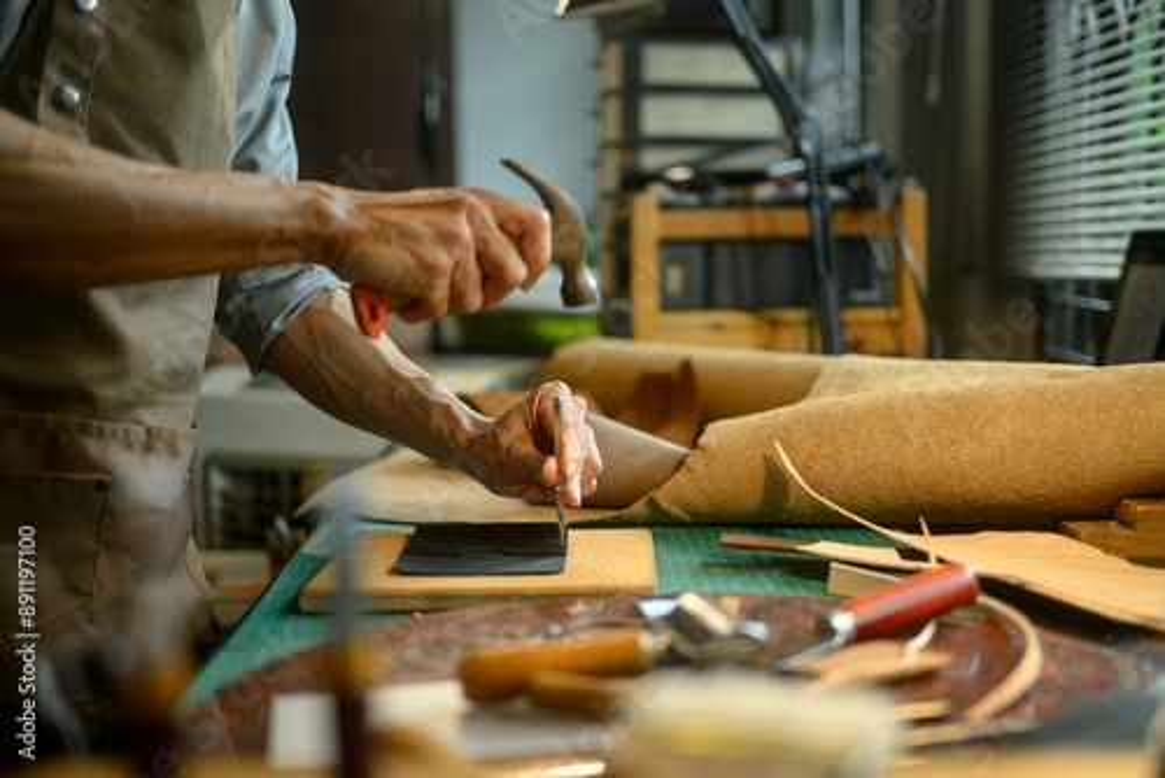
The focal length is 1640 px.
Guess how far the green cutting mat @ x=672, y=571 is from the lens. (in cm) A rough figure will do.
About 125cm from the camera.
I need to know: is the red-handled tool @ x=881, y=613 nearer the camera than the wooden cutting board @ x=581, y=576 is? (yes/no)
Yes
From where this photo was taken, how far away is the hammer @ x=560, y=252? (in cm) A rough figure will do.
Depth: 127cm.
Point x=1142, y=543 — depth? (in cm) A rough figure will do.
It's about 129cm away.
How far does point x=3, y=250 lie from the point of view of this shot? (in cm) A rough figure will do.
Roughly 105cm.
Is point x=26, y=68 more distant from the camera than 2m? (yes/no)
No
